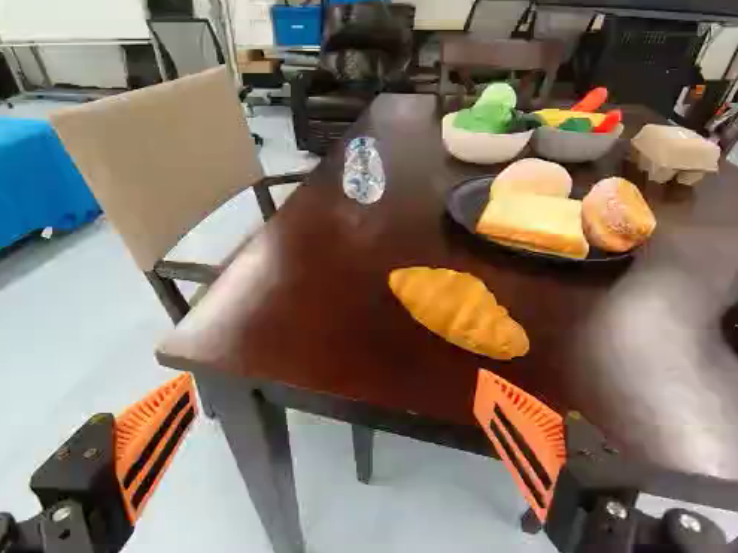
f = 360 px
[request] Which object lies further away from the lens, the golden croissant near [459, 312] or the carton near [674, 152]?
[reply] The carton
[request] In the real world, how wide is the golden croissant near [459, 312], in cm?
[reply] 6.3 centimeters
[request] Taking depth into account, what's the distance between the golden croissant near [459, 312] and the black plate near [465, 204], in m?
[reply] 0.279 meters
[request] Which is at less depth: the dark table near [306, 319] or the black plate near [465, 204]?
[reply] The dark table
